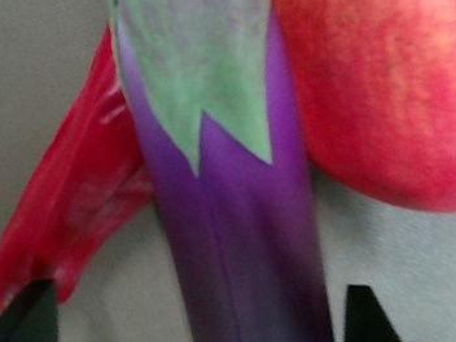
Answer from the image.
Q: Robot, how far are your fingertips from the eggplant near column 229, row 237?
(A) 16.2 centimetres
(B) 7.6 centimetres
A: B
